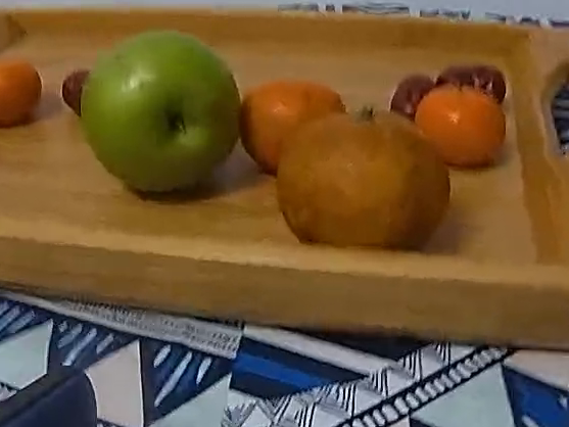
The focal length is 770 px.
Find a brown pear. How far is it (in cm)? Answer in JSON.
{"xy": [364, 182], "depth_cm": 21.2}
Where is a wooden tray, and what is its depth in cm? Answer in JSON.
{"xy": [180, 256], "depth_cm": 20.9}
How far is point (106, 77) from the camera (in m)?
0.252
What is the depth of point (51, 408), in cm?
10.9
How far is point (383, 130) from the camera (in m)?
0.220
